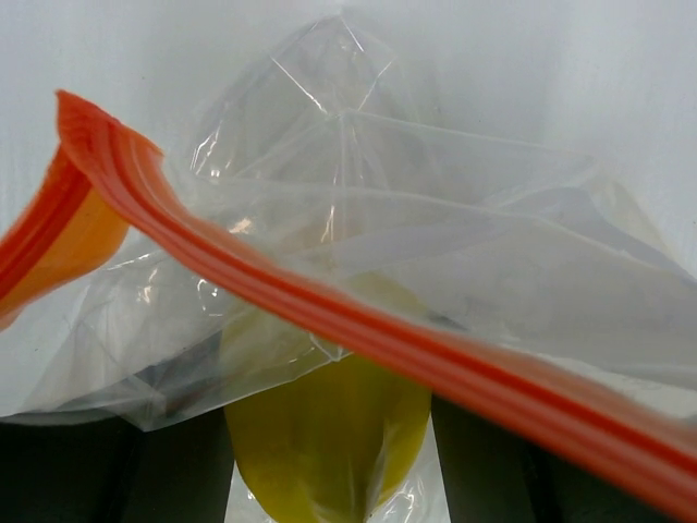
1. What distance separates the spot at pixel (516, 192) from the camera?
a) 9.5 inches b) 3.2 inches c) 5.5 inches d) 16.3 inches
c
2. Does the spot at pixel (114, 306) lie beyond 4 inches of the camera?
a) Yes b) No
a
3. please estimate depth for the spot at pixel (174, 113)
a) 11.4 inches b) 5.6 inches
b
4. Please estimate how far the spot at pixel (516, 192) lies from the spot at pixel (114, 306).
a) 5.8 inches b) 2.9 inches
a
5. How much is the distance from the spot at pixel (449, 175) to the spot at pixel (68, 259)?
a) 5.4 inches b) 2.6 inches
a
